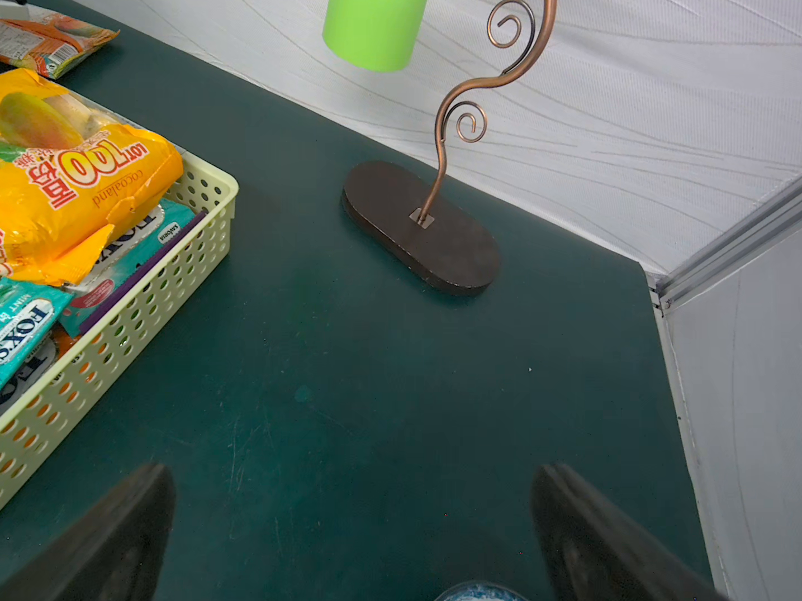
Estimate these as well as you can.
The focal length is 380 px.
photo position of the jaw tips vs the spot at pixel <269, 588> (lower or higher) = higher
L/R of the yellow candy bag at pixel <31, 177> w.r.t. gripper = left
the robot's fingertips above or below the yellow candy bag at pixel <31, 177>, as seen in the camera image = below
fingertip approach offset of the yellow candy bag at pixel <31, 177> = 17.8 centimeters
